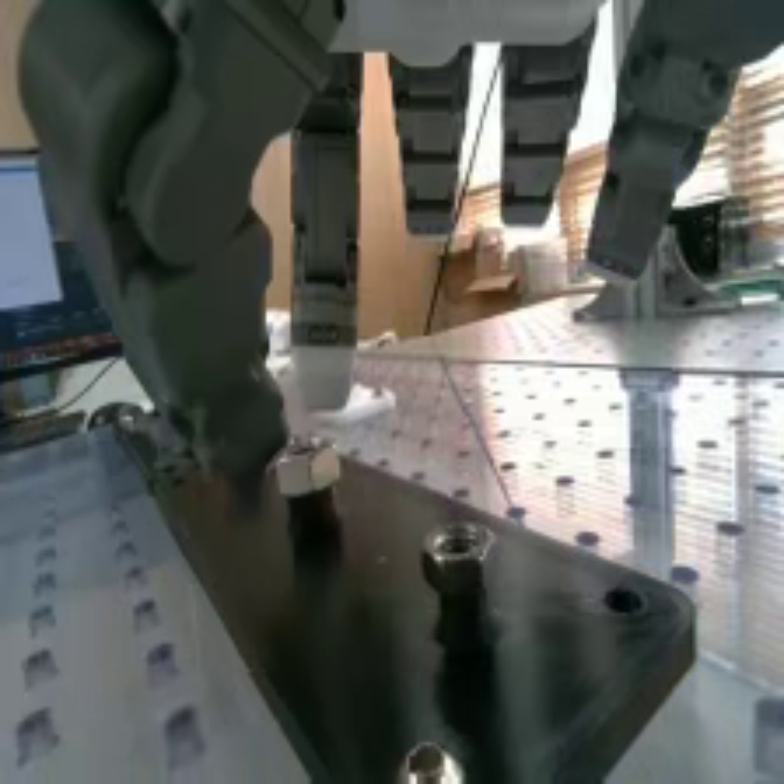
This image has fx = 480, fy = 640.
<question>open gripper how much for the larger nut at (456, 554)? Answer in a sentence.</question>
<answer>I'd say 11 millimeters.</answer>
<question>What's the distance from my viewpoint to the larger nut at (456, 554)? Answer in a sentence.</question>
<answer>It's about 88 millimeters away.</answer>
